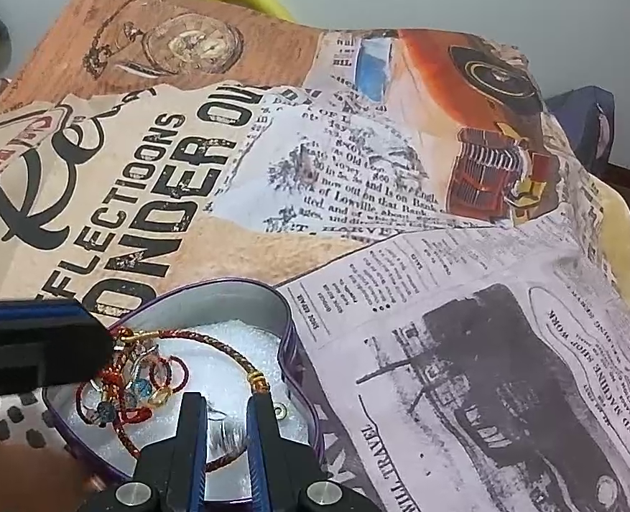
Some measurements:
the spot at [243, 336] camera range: 6.8 inches
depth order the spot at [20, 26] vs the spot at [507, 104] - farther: the spot at [20, 26]
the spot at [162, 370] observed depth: 6.1 inches
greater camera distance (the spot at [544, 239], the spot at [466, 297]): the spot at [544, 239]
